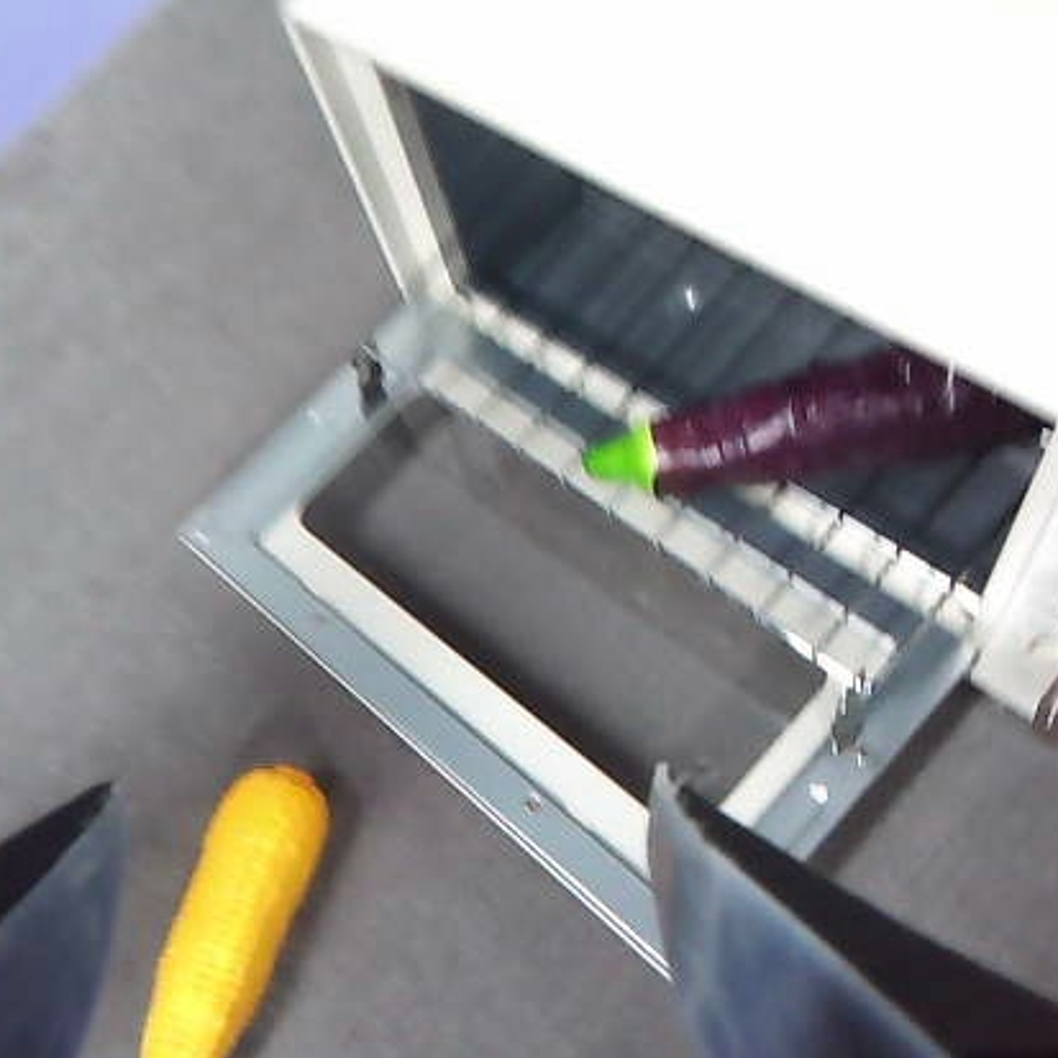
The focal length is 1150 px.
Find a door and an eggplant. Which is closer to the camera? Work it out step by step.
Door: pixel (505, 644), depth ≈ 50.7 cm
Eggplant: pixel (813, 421), depth ≈ 38.7 cm
Compare the depths: 38.7 < 50.7
Closer: eggplant
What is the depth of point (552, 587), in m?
0.51
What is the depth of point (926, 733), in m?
0.45
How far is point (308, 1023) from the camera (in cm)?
46.5
